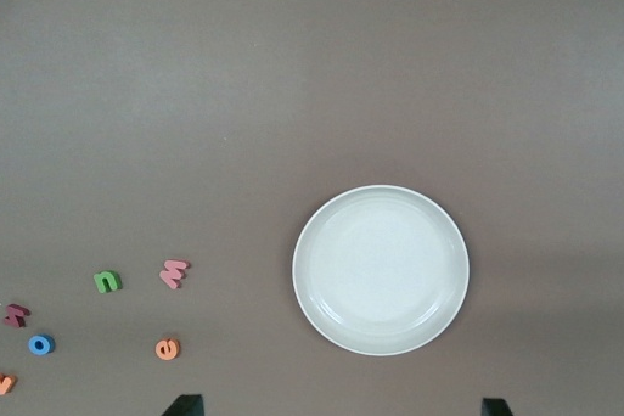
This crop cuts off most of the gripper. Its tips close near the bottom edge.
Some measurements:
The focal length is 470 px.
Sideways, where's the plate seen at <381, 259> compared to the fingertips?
Right by 0.019 m

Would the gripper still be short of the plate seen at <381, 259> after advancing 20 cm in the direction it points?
Yes

